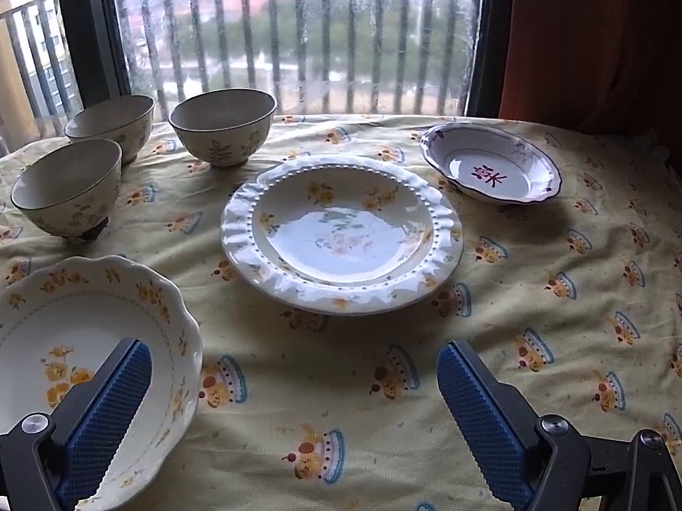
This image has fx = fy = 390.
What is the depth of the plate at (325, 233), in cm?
32.7
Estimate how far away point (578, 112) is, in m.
0.504
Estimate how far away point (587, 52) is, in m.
0.428
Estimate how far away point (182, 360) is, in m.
0.234
